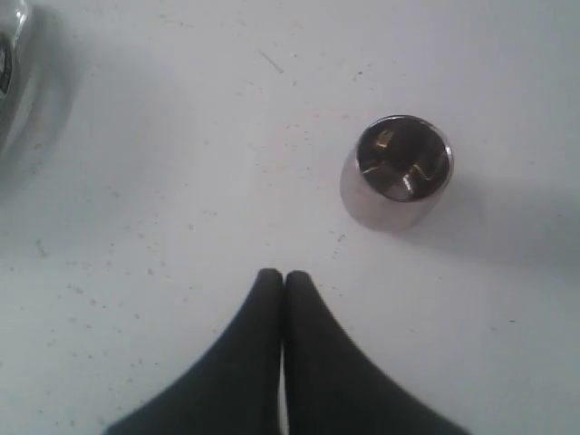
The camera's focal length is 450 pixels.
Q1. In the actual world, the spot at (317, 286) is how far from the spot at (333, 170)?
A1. It comes to 10.4 centimetres.

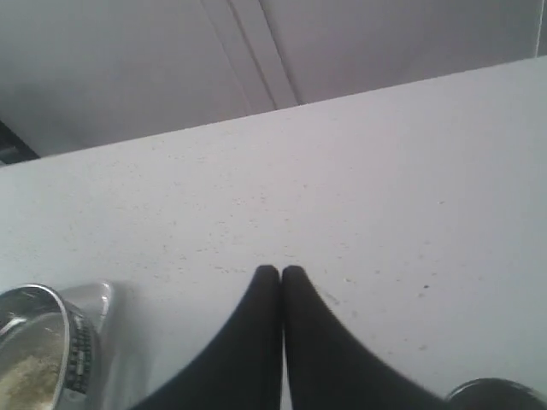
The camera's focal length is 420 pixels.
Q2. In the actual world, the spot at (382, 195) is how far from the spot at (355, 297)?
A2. It comes to 11.6 centimetres.

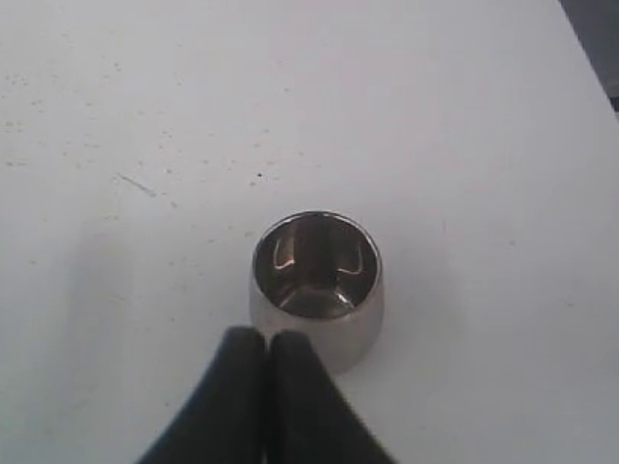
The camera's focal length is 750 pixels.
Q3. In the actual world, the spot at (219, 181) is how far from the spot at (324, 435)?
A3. It comes to 43.9 centimetres.

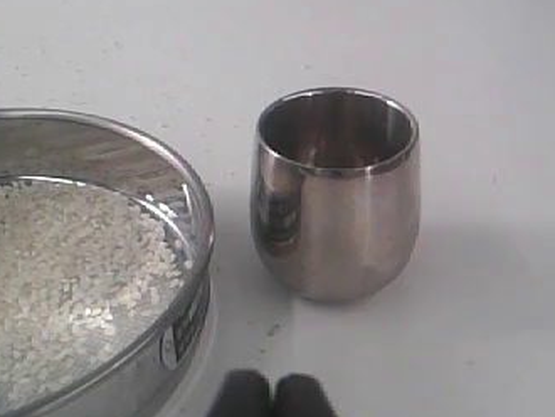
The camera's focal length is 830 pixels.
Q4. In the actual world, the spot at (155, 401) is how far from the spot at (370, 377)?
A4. It comes to 8.5 centimetres.

